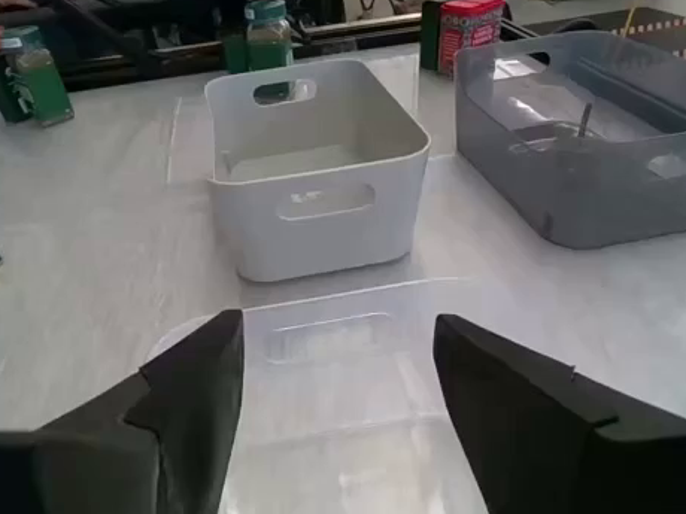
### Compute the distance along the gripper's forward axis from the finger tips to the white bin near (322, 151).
15in

